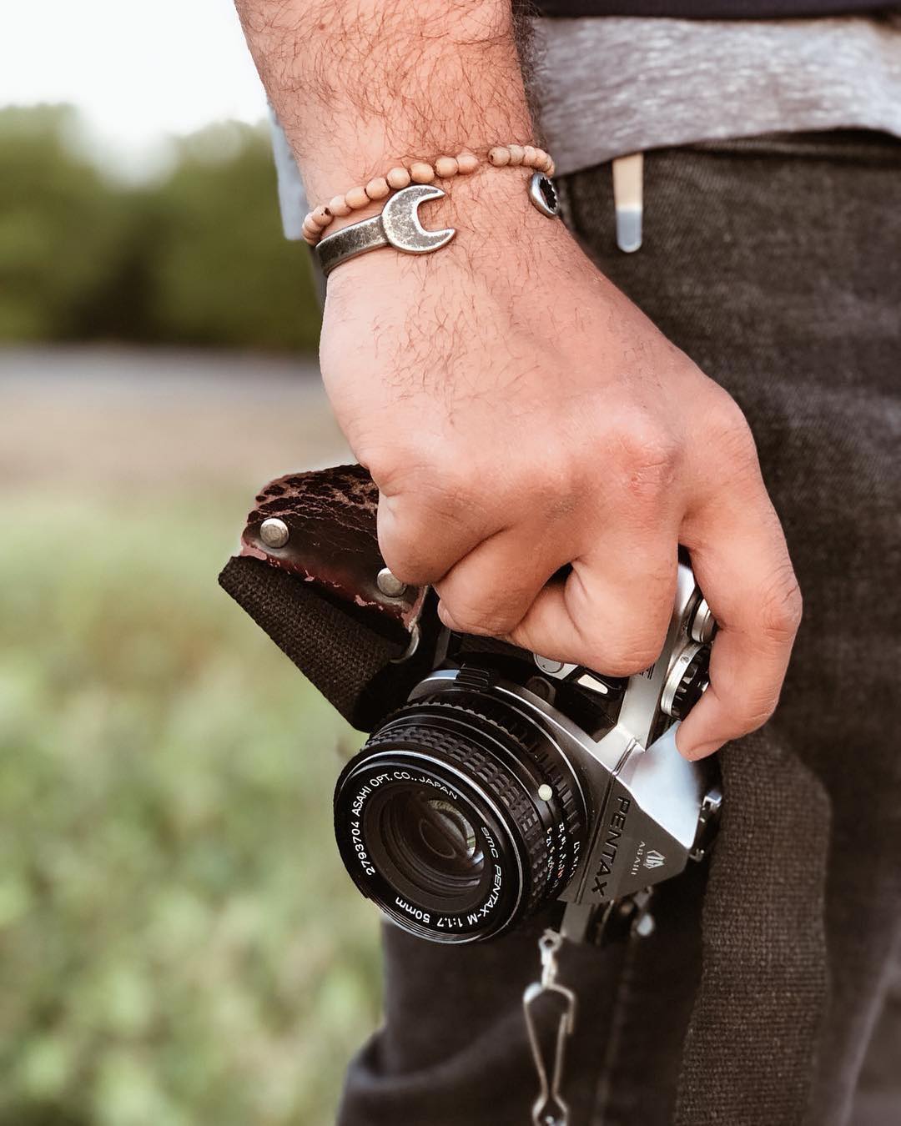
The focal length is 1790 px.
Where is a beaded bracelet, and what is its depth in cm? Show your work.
Position in the image: (420, 176)
Edges: (303, 221), (542, 148)
Apparent span = sqrt((542 - 303)^2 + (221 - 148)^2) = 250 px
Real span ≈ 6.1 cm
Distance from the camera = focal length * real span / apparent span = 1790 * 6.1 / 250 = 43.7 cm
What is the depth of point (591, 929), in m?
0.511
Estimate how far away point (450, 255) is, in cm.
43.2
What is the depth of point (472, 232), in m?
0.437
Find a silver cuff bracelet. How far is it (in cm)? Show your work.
Position in the image: (410, 227)
Edges: (313, 249), (554, 188)
Apparent span = sqrt((554 - 313)^2 + (249 - 188)^2) = 249 px
Real span ≈ 6.0 cm
Distance from the camera = focal length * real span / apparent span = 1790 * 6.0 / 249 = 43.1 cm
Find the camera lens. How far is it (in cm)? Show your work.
Position in the image: (459, 817)
Edges: (337, 836), (580, 800)
Apparent span = sqrt((580 - 337)^2 + (836 - 800)^2) = 246 px
Real span ≈ 6.5 cm
Distance from the camera = focal length * real span / apparent span = 1790 * 6.5 / 246 = 47.3 cm
